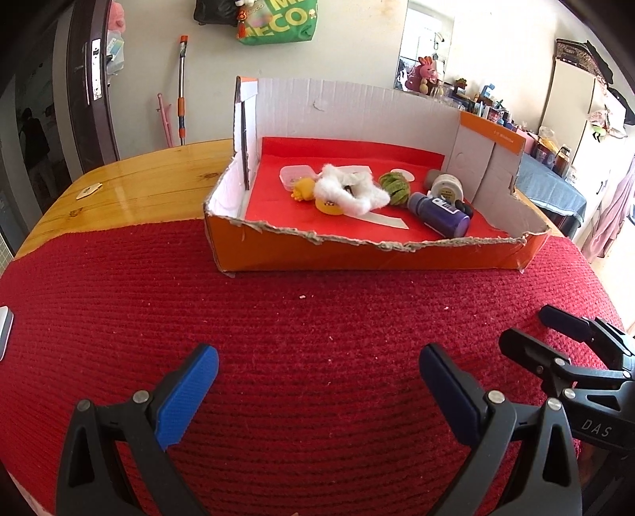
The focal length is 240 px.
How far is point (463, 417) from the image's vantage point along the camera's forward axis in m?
0.06

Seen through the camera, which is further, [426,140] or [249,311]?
[426,140]

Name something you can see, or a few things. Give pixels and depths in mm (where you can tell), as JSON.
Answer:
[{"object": "purple bottle", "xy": [438, 214], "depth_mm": 182}, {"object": "green bag", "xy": [277, 24]}, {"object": "red knitted mat", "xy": [277, 376], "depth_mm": 110}, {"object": "green knitted ball", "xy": [393, 185], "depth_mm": 205}, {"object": "clear lidded tub", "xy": [295, 175]}, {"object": "wooden table", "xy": [139, 183], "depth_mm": 253}]

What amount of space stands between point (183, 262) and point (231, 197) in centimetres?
5.8

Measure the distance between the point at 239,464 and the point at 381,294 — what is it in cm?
12.6

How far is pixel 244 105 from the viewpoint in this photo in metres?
0.17

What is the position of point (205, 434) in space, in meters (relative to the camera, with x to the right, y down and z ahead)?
(-0.052, 0.073, 0.086)

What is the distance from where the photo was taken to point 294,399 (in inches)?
4.07

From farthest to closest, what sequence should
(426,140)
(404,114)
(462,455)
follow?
(426,140)
(404,114)
(462,455)

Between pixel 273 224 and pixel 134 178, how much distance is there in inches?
10.73

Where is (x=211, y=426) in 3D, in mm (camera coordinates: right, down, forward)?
(-49, 70, 89)

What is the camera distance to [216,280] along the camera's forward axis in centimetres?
14.7

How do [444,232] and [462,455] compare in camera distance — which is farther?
[444,232]

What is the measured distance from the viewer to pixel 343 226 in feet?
0.61

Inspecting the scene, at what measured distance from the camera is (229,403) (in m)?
0.10

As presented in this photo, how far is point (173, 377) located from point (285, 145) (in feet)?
0.93

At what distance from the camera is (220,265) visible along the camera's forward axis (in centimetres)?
14.7

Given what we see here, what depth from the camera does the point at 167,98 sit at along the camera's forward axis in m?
0.79
